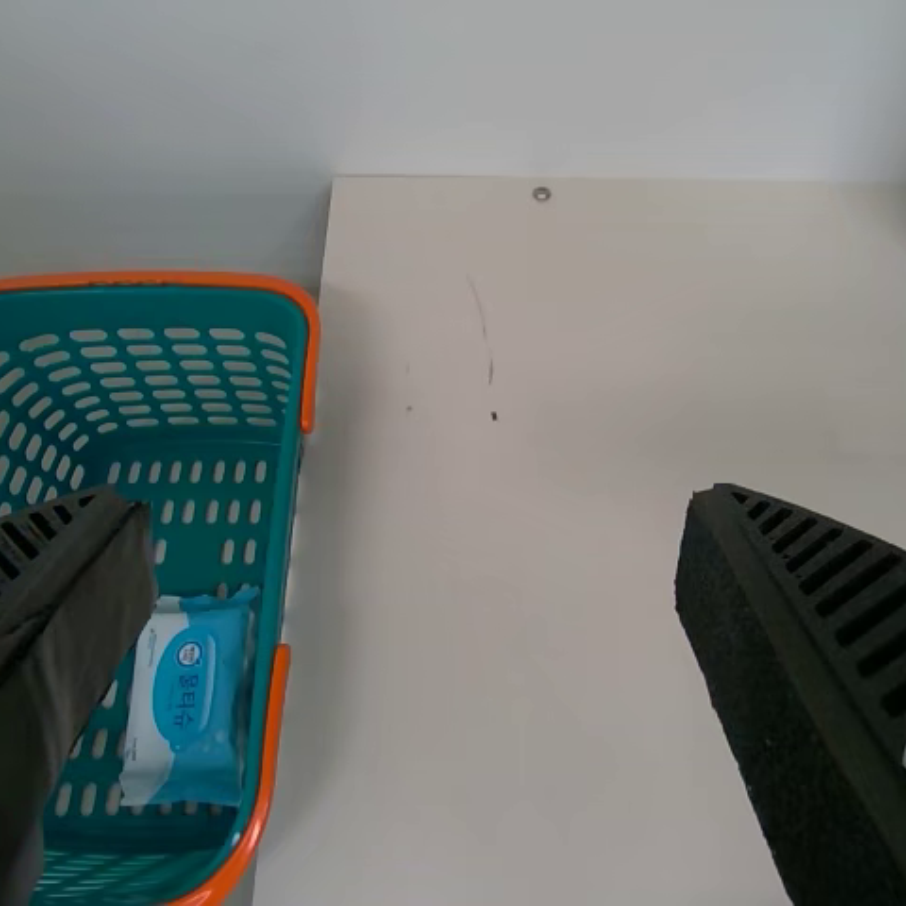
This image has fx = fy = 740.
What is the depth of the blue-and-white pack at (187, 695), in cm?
50.2
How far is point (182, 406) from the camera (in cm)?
61.3
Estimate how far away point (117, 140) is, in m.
0.567
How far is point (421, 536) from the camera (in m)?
0.465
